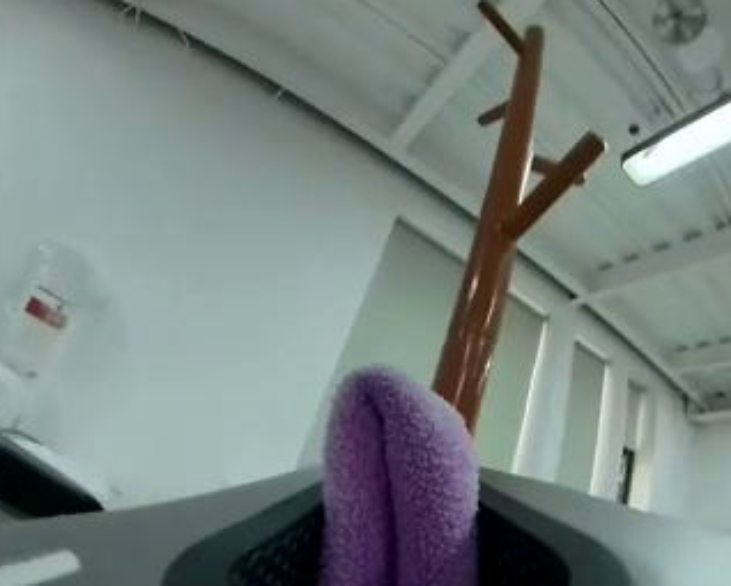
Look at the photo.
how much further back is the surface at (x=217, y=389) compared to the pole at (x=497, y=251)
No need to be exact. 4ft.
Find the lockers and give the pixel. I don't see the lockers anywhere in the frame.
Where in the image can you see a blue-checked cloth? The camera can't see the blue-checked cloth from here.
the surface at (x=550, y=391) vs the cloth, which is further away The surface at (x=550, y=391).
